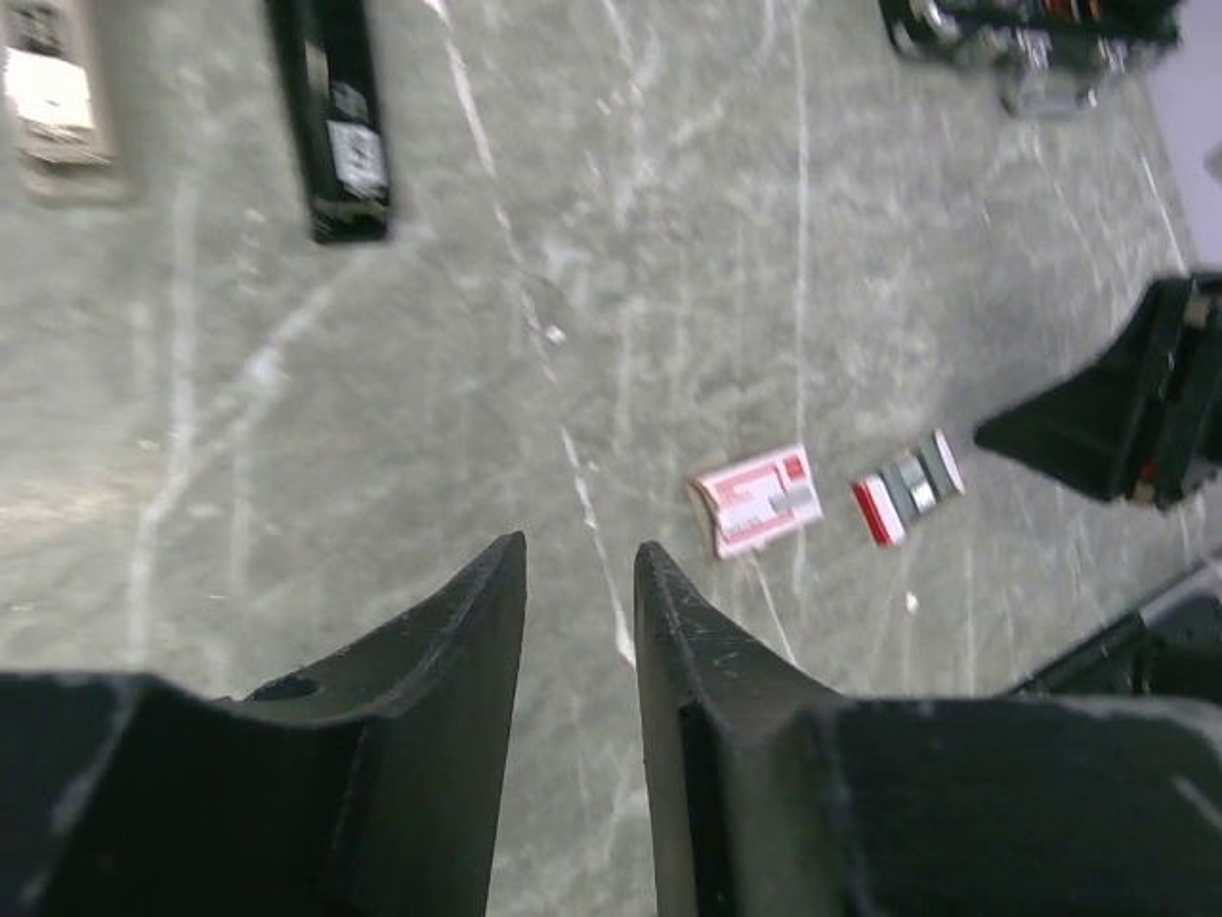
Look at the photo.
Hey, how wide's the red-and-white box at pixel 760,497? About 3.9 cm
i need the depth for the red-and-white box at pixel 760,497 About 35.8 cm
